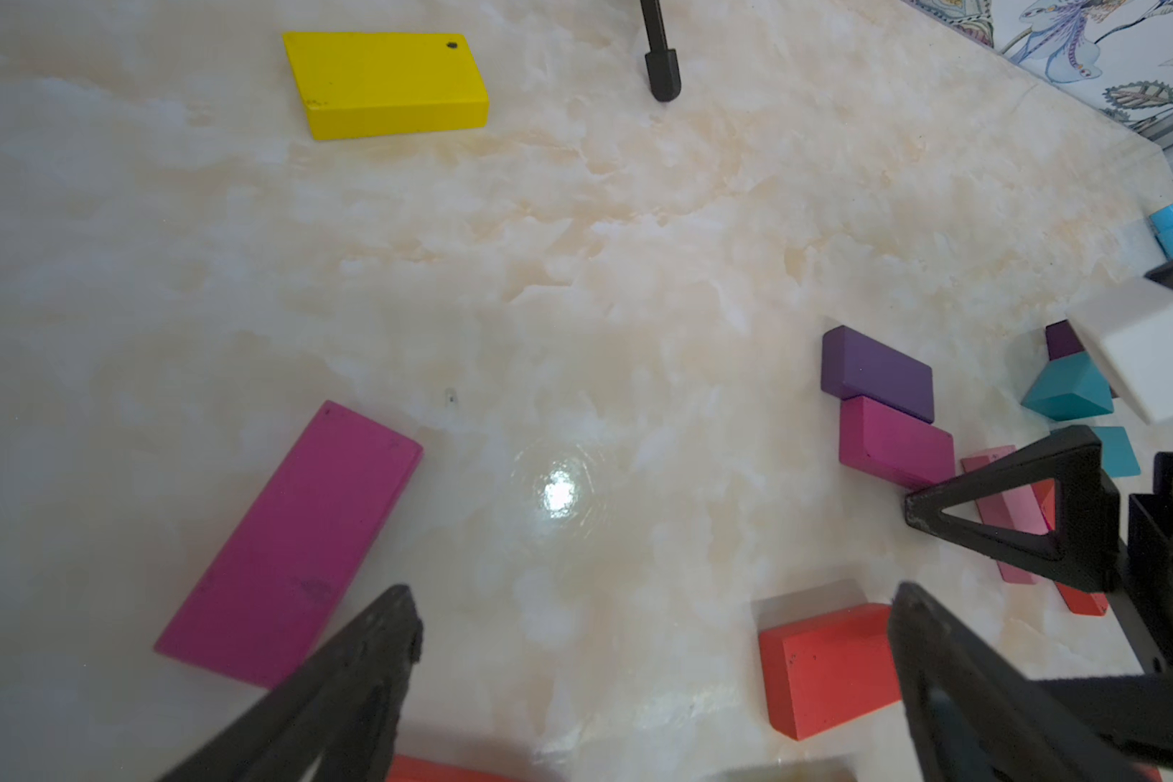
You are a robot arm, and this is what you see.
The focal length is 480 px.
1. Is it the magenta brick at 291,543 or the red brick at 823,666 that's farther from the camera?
Probably the red brick.
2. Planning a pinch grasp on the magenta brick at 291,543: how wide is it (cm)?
Probably around 3.0cm.
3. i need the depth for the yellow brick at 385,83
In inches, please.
That's 6.6in.
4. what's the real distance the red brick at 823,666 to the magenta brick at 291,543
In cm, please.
roughly 17.1cm
